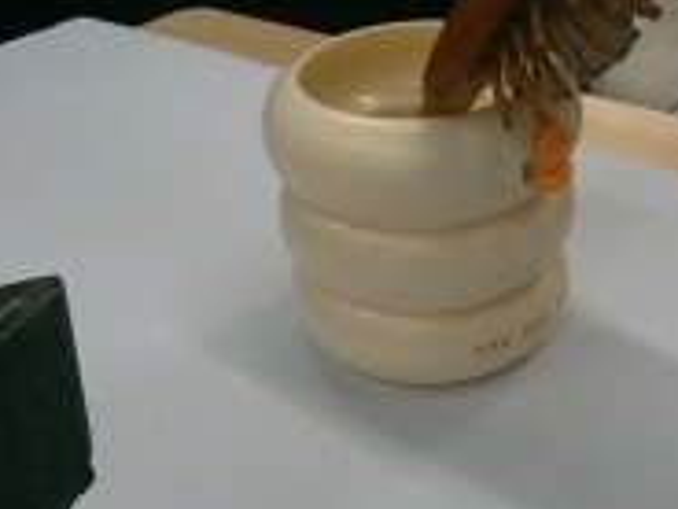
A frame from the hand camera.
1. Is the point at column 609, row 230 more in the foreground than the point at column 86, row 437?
No
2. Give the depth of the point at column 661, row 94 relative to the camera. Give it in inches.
82.0 inches
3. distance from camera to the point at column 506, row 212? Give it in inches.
9.5 inches
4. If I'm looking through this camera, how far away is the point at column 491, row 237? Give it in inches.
9.6 inches
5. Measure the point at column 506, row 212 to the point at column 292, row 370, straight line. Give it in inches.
4.0 inches
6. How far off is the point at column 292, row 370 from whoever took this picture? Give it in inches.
11.6 inches
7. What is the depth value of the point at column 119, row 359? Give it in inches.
12.2 inches
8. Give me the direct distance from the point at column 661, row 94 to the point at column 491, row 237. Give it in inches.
80.8 inches
